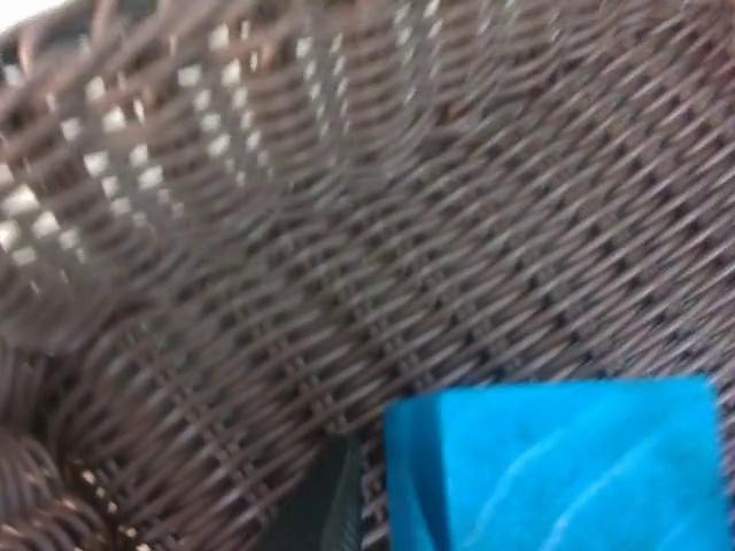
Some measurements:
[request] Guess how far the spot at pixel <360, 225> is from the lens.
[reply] Maybe 7.0 in.
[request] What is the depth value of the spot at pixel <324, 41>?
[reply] Depth: 5.6 in.
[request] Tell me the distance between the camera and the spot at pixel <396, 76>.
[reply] The spot at pixel <396, 76> sits about 6.4 in away.
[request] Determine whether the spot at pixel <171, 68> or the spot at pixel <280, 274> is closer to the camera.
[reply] The spot at pixel <171, 68> is in front.
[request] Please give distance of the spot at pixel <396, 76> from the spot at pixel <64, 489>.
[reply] Estimated: 4.5 in.
